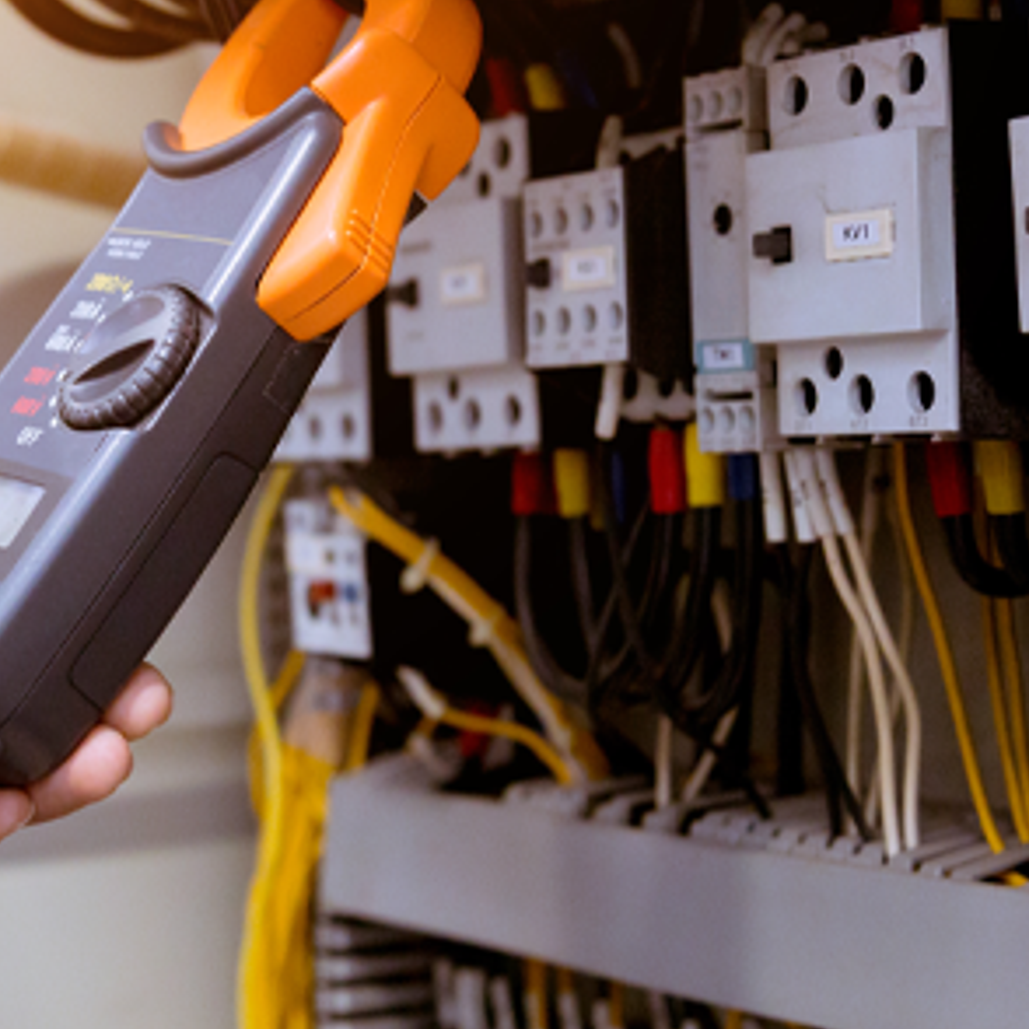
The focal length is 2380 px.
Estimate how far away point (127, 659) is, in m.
0.450
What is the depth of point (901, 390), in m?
0.506
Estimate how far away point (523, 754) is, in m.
0.701
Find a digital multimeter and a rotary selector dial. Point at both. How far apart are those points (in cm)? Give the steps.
Digital multimeter: at (110, 456), depth ≈ 44.4 cm
Rotary selector dial: at (134, 358), depth ≈ 45.4 cm
Offset in the image plane ≈ 2.0 cm
Depth offset = 45.4 - 44.4 = 1.0 cm
Total distance = √(offset in the image plane² + depth offset²) = √(2.0² + 1.0²) = 2.2 cm
